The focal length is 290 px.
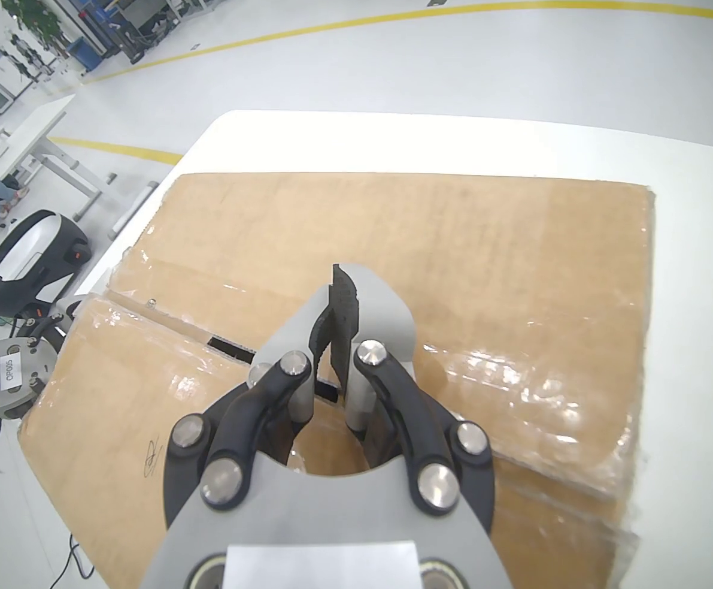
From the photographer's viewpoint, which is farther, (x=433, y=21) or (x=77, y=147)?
(x=77, y=147)

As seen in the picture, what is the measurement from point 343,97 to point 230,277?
177.2 centimetres

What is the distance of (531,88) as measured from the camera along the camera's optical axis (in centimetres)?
118.3

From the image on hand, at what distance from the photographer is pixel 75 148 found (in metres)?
2.815

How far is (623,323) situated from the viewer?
0.099m

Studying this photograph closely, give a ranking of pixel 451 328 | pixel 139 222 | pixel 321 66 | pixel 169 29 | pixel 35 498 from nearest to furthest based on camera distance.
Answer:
1. pixel 451 328
2. pixel 139 222
3. pixel 35 498
4. pixel 321 66
5. pixel 169 29

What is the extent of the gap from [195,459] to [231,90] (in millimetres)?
2735

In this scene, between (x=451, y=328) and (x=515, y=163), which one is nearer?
(x=451, y=328)

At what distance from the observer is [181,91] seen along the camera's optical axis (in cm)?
239.4

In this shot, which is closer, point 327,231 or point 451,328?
point 451,328

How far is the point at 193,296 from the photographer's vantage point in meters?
0.172

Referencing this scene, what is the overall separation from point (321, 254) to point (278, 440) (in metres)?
0.096

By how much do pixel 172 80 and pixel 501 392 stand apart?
3880 mm

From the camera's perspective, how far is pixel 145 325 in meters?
0.170

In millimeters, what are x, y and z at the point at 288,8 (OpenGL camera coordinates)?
(-637, 2692, -2451)

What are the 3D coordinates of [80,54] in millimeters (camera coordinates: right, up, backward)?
(-4593, 4030, -3921)

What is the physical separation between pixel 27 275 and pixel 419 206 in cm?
225.9

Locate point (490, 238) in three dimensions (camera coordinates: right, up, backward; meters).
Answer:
(0.057, 0.024, -0.126)

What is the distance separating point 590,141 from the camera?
0.310 meters

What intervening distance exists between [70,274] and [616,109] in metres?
2.921

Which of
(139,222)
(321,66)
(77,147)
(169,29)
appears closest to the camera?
(139,222)

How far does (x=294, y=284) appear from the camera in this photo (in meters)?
0.151

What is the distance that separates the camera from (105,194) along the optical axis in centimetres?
194.9
